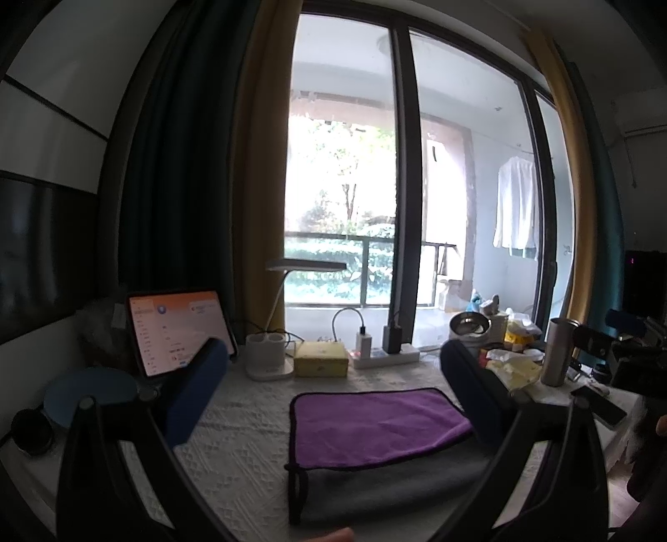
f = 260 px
Depth estimate for the surface at (520,269), please. Answer: 105.8 centimetres
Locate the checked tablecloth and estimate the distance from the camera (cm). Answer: checked tablecloth not found
From where this photo was taken, how far away is the white textured tablecloth seen at (249,438)? Answer: 30.5 centimetres
